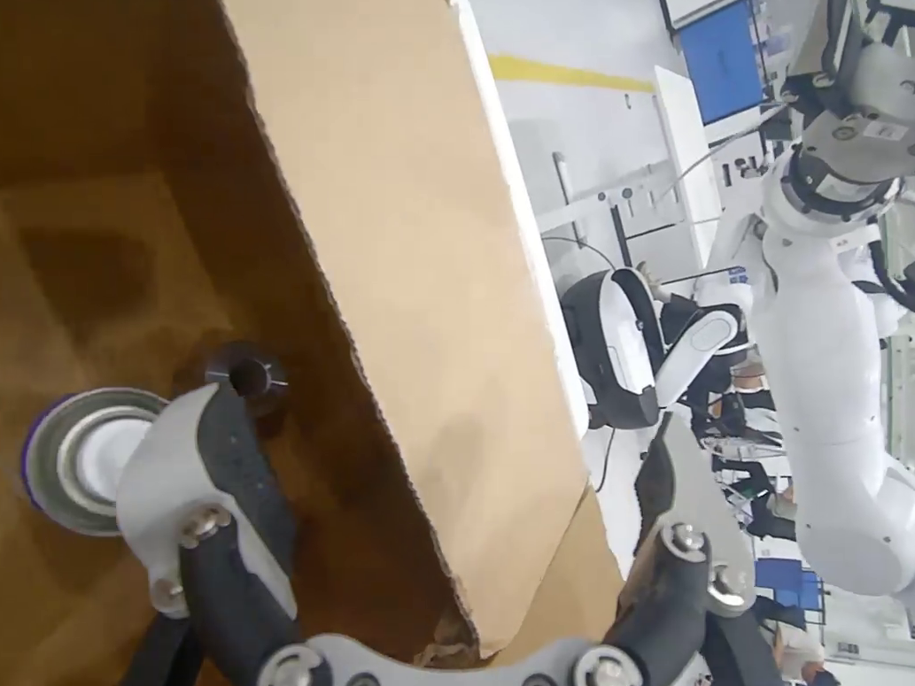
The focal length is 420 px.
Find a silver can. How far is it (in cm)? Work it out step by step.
Location: (72, 470)
Edges: (59, 524), (109, 388)
Size in the image = √((109 - 59)² + (524 - 388)²) = 145 px
True size ≈ 3.9 cm
Depth = focal length · true size / size in the image = 420 · 3.9 / 145 = 11.3 cm
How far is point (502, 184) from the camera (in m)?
0.187
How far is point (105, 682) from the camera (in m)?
0.180
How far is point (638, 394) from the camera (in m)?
1.759
